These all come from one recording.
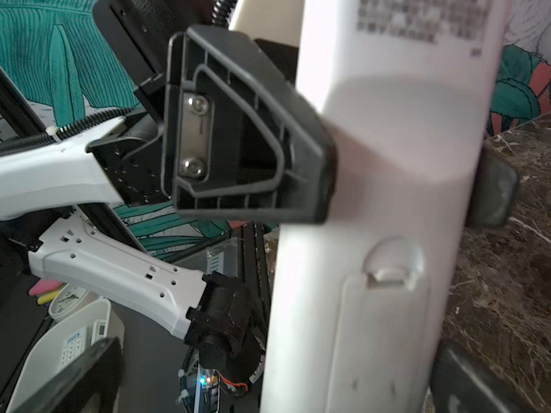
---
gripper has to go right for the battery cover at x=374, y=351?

Yes.

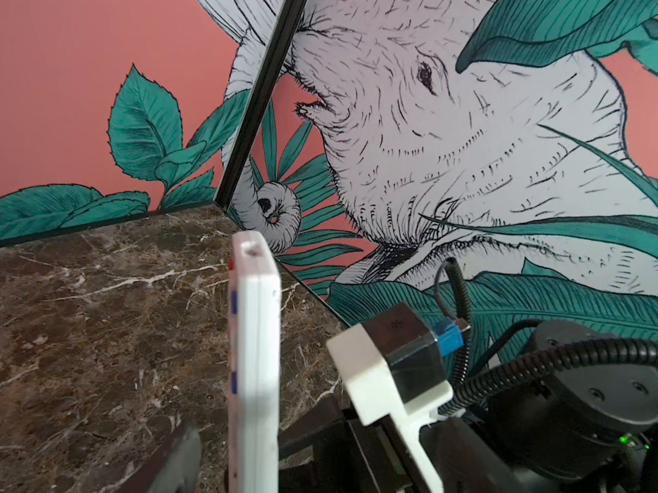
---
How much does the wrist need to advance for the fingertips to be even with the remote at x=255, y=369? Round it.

3 centimetres.

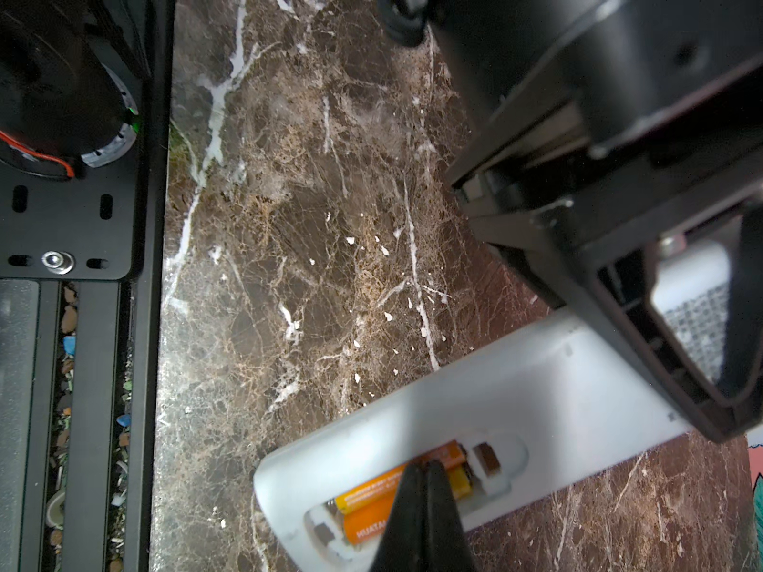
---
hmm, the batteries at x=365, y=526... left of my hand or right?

Left.

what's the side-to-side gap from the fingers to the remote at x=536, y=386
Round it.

3 centimetres to the right.

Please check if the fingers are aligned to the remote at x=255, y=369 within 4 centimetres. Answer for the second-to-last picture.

Yes.

